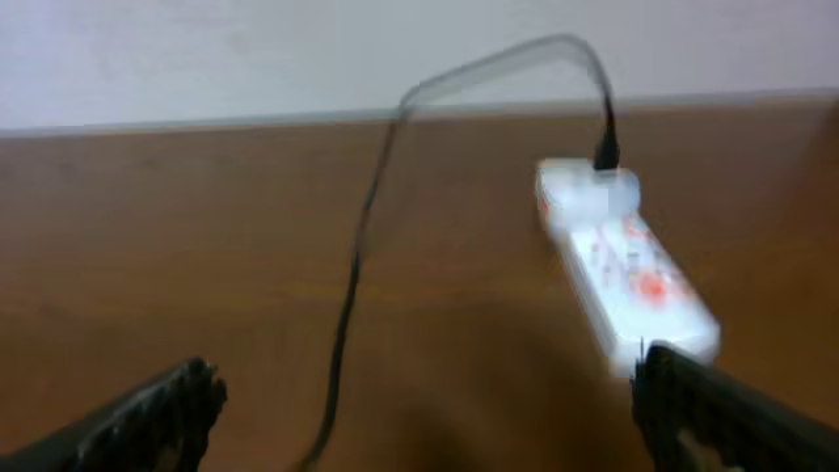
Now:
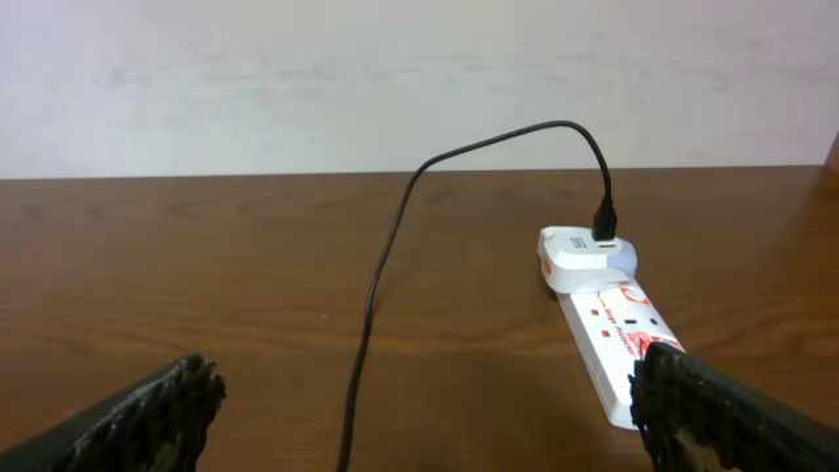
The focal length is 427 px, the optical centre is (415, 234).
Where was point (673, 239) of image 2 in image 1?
[676, 170]
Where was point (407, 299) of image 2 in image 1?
[396, 245]
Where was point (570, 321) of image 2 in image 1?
[568, 258]
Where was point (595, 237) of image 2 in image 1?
[596, 167]
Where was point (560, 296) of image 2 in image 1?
[558, 232]
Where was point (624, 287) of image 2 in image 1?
[626, 221]
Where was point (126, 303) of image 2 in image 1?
[102, 264]
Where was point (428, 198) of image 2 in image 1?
[415, 141]
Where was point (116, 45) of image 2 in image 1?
out of view
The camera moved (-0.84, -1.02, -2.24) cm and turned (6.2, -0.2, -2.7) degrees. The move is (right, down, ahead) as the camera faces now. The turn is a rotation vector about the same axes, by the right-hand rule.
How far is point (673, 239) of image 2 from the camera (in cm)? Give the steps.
In image 1: (676, 170)
Lens distortion: small
Without the rotation = (676, 170) rotated by (-6.2, 0.2, 2.7) degrees = (677, 229)
Shift in y = 229 - 239 = -10 px
Pixels from centre = 229 - 234 = -5 px
Depth = (focal length × move down - pixels from centre × move ahead) / shift = (427 × (-1.02) - (-5) × (-2.24)) / (-10) = (-435.54 - 11.2) / (-10) = -446.74 / (-10) = 44.7 cm
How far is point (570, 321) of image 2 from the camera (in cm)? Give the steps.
In image 1: (568, 258)
Lens distortion: small
Without the rotation = (568, 258) rotated by (-6.2, 0.2, 2.7) degrees = (569, 312)
Shift in y = 312 - 321 = -9 px, too small to triangulate
Estimated depth ≈ 33.3 cm
